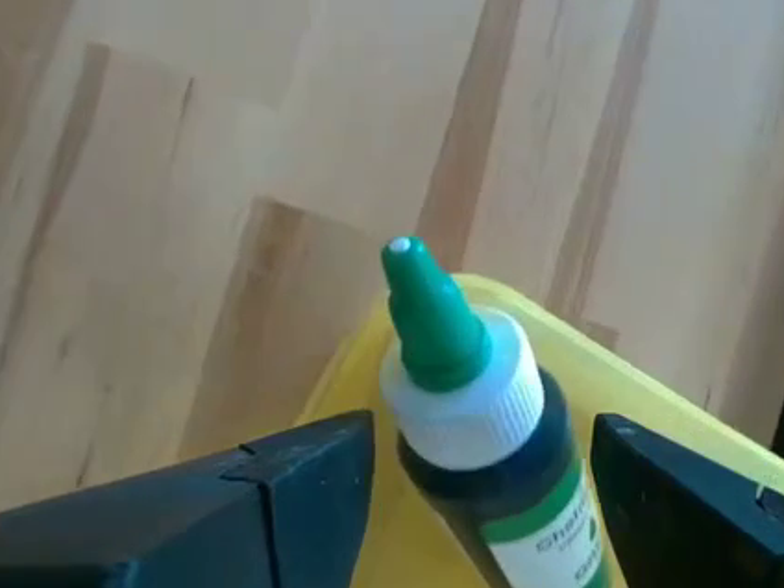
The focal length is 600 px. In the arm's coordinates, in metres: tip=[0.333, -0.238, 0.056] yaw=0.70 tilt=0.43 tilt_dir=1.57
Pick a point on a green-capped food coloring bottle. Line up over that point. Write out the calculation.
Green-capped food coloring bottle: at (483, 429)
Where the gripper would land: (493, 434)
Offset right in the picture ≈ -0.006 m
Offset up in the picture ≈ 0.004 m
Picture right, in the arm's axes = (cos(yaw), sin(yaw)) = (cos(0.70), sin(0.70)) = (0.765, 0.644)
Picture up, in the arm's axes = (-sin(yaw), cos(yaw)) = (-0.644, 0.765)
Move = offset right · picture right + offset up · picture up = -0.006 · (0.765, 0.644) + 0.004 · (-0.644, 0.765) = (-0.007, -0.001) m
New position = tip + move = (0.333, -0.238) + (-0.007, -0.001) = (0.326, -0.239) m
Length of the move = √((-0.007)² + (-0.001)²) = 0.007 m
Already lined up (within 0.02 m)? 0.007 < 0.02, so yes
